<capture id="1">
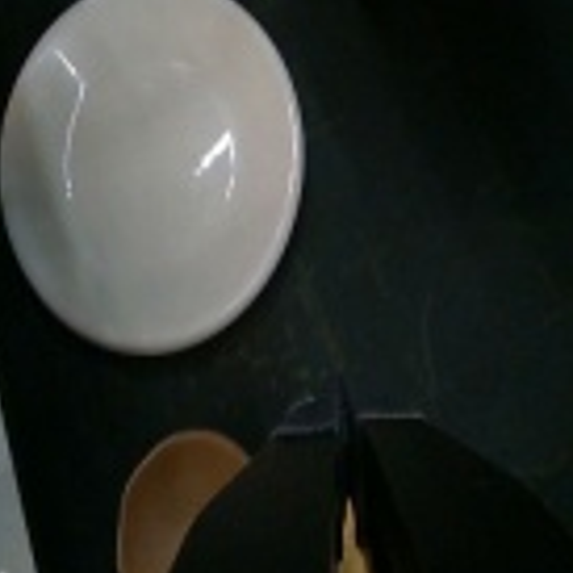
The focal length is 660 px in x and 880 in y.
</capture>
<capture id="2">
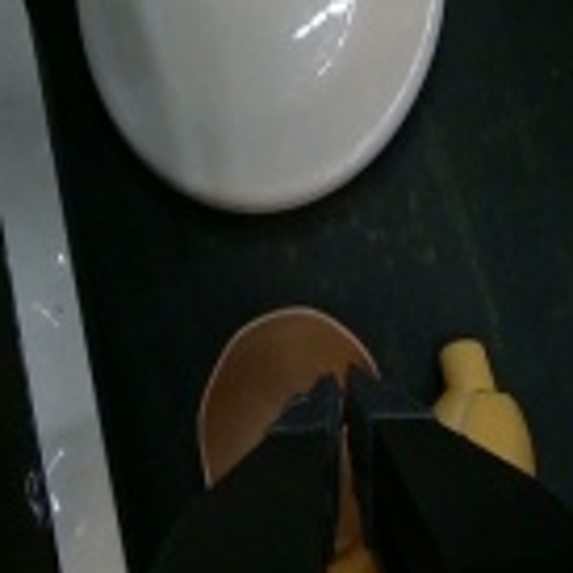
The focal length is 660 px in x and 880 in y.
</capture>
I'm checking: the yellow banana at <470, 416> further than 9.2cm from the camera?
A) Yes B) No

A

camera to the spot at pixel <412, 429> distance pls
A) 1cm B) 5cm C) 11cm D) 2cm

C

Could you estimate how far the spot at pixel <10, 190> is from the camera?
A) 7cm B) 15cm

B

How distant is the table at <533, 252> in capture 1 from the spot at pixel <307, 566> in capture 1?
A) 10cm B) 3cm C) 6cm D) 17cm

D

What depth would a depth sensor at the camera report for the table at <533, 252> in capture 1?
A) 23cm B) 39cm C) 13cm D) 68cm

A

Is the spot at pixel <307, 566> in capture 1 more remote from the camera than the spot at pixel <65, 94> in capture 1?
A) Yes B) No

B

